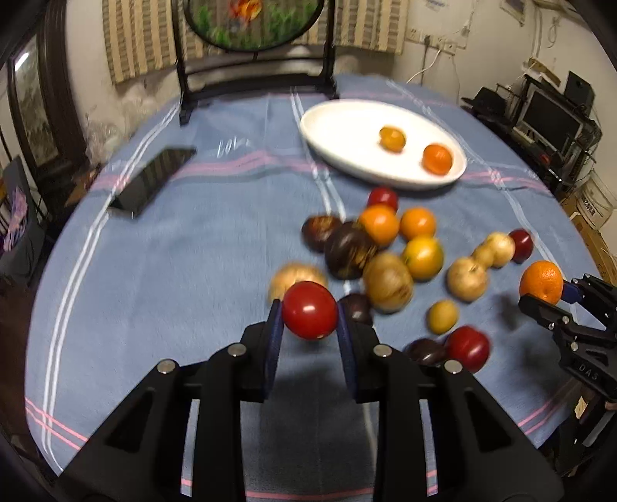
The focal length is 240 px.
(1) How far away does the spot at (167, 333) sit from the point where this was shot?
Solution: 158 mm
(2) I need to know: is the spot at (253, 305) nearer the camera than the spot at (258, 197) is? (yes/no)
Solution: yes
(3) Say which is more distant from the camera: the spot at (411, 235) or the spot at (345, 412).
Solution: the spot at (411, 235)
(4) I need to know which of the spot at (214, 177) and the spot at (299, 408) is farther from the camera.
Solution: the spot at (214, 177)
(5) What distance separates the spot at (214, 177) from the spot at (411, 235)?
Solution: 239 mm
